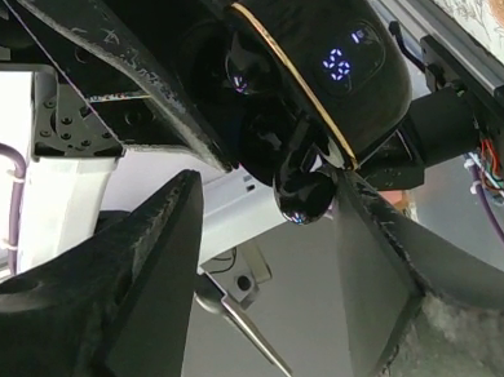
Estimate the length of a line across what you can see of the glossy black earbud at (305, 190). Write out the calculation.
Actual span ≈ 2.2 cm
Edges: (288, 139), (315, 220)
Span in pixels = √((315 - 288)² + (220 - 139)²) = 85 px
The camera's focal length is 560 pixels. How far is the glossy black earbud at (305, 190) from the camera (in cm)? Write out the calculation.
Distance from the camera = focal length · actual span / span in pixels = 560 · 2.2 / 85 = 14.5 cm
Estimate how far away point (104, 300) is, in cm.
6.5
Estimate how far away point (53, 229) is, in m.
0.416
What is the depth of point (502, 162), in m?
0.477
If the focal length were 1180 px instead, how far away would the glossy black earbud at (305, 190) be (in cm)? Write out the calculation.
Distance from the camera = focal length · actual span / span in pixels = 1180 · 2.2 / 85 = 30.5 cm
